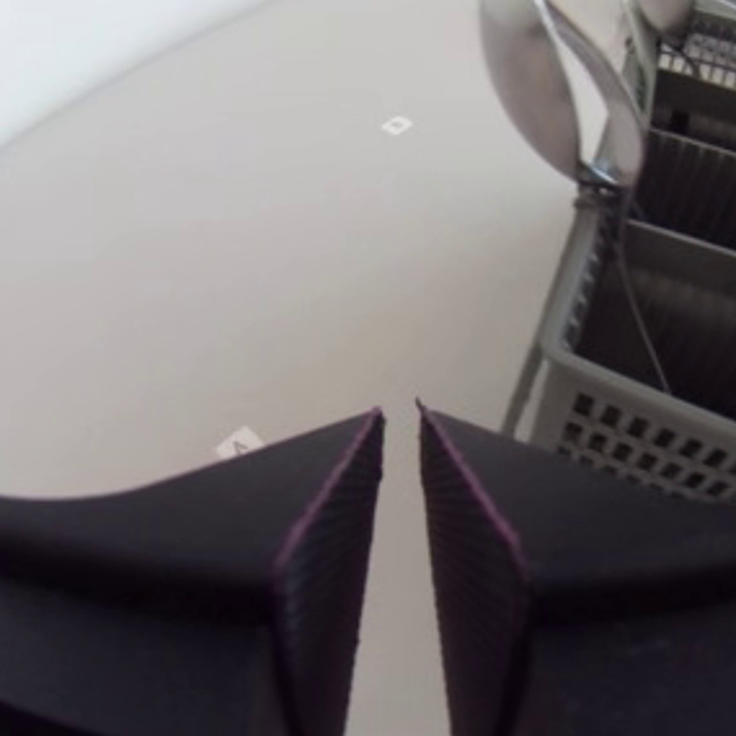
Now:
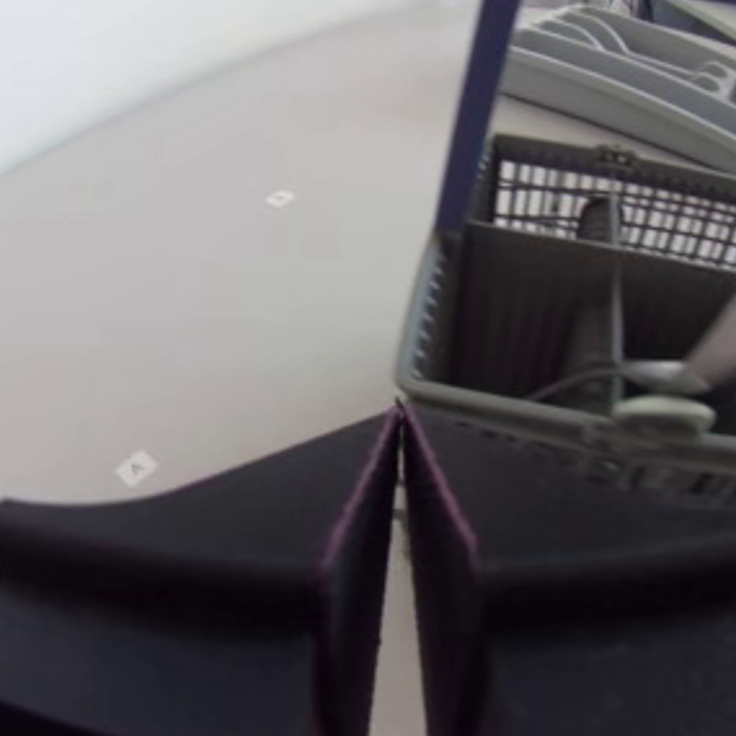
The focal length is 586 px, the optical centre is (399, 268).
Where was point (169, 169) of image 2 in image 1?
[266, 89]
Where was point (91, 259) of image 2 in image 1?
[181, 194]
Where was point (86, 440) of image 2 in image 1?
[177, 411]
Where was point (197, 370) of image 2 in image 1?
[304, 330]
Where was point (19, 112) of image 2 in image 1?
[97, 31]
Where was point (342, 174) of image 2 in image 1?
[461, 99]
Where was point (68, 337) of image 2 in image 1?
[156, 286]
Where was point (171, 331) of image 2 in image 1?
[274, 282]
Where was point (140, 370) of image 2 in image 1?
[239, 328]
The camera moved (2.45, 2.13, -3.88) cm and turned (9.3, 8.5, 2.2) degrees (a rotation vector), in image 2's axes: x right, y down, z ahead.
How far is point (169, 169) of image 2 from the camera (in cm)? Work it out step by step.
Match in image 1: (266, 89)
Lens distortion: too large to triangulate
Estimated depth ≈ 46.1 cm
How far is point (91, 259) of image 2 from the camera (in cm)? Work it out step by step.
Match in image 1: (181, 194)
Lens distortion: too large to triangulate
Estimated depth ≈ 36.8 cm
